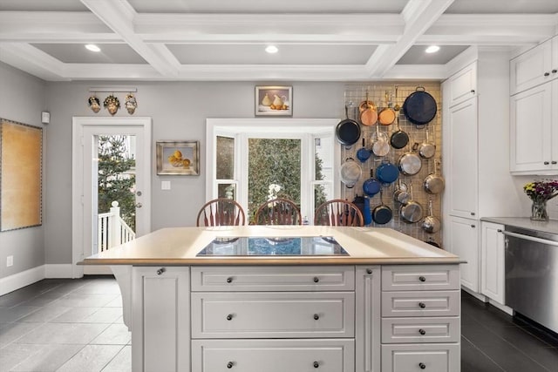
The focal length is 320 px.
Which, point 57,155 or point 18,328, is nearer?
point 18,328

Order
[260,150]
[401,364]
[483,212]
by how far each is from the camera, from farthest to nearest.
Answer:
[260,150]
[483,212]
[401,364]

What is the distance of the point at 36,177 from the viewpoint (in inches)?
156

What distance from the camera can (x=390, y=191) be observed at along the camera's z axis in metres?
4.09

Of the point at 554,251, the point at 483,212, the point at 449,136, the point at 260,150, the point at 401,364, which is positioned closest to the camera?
the point at 401,364

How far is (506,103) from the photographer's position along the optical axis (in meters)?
3.29

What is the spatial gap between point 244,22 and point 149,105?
1950 mm

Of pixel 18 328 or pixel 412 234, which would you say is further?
pixel 412 234

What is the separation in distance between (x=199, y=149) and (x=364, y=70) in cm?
224

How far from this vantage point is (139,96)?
13.4 ft

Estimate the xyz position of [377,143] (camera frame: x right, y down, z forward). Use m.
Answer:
(1.21, -0.52, 3.96)

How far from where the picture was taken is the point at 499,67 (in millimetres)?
3293

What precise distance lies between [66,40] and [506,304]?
458 cm

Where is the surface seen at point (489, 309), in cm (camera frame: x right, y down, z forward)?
(200, 117, 307)

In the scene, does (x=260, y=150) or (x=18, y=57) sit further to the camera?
(x=260, y=150)

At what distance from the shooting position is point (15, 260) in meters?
3.63

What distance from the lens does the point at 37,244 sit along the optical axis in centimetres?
397

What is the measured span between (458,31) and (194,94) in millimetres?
2929

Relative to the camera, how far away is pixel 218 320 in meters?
1.58

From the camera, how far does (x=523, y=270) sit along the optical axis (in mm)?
2674

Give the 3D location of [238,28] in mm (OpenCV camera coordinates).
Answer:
(-345, -1345, 2758)

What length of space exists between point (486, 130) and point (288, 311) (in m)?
2.93

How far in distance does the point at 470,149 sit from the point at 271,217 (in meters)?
2.27
